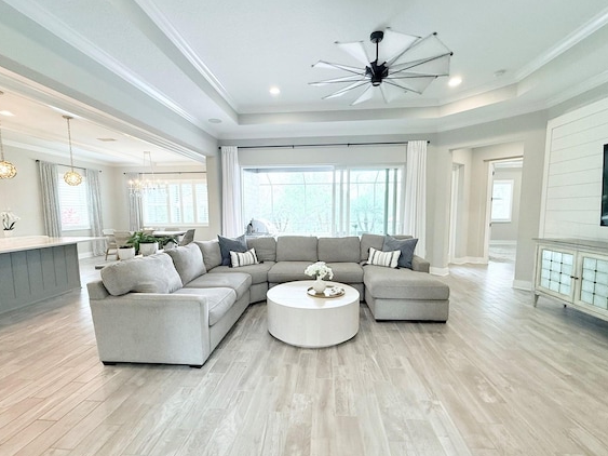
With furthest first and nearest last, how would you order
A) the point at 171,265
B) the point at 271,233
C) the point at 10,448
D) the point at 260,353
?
the point at 271,233 > the point at 171,265 > the point at 260,353 > the point at 10,448

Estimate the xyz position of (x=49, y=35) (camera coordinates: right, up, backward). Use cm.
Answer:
(-202, 153, -229)

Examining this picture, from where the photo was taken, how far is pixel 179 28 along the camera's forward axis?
2.70 meters

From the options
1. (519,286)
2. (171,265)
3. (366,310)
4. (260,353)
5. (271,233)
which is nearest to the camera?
(260,353)

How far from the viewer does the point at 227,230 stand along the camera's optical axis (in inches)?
236

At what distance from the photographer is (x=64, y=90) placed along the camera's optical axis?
2.51 metres

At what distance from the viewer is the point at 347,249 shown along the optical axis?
14.4 feet

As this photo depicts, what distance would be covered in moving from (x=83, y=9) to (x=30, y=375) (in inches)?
113

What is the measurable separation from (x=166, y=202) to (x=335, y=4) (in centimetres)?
828

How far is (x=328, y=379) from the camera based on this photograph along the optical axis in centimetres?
215

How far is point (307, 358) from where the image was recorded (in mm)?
2482

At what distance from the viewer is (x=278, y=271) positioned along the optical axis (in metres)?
3.91

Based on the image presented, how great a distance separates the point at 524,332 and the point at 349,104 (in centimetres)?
396

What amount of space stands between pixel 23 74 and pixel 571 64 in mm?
5171

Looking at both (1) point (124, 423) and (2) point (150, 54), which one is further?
(2) point (150, 54)

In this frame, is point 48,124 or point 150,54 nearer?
point 150,54

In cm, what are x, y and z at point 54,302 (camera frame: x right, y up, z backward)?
(-363, -109, -405)

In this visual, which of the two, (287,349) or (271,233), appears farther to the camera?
(271,233)

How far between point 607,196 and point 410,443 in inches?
137

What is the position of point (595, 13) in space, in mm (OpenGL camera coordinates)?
(2605, 1906, -2587)

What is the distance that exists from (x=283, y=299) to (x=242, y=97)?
3307mm

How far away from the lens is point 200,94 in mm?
3719

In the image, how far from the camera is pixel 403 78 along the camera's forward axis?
9.60 feet
